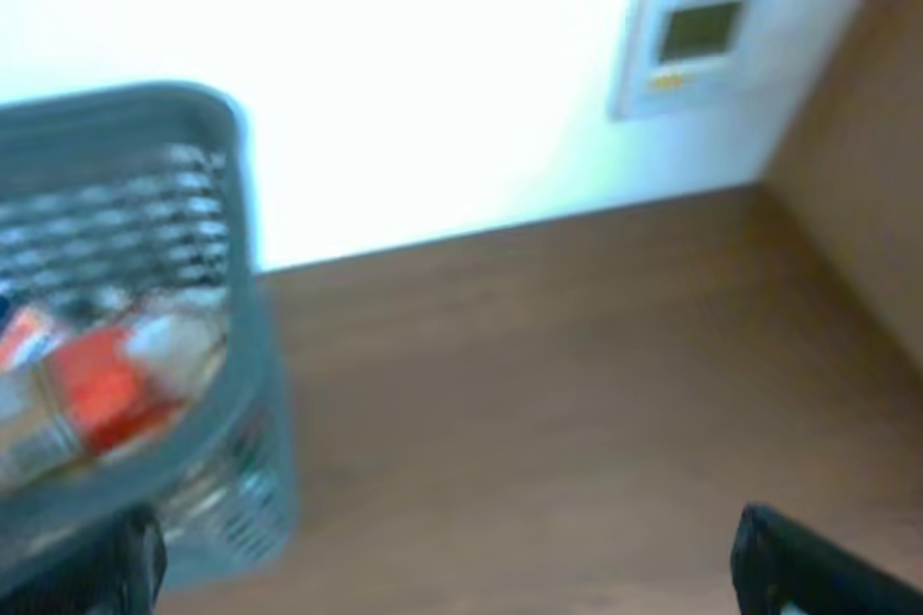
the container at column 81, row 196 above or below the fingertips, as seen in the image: above
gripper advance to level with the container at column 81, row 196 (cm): 35.1
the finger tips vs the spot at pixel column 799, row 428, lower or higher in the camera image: lower
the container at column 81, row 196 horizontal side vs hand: left
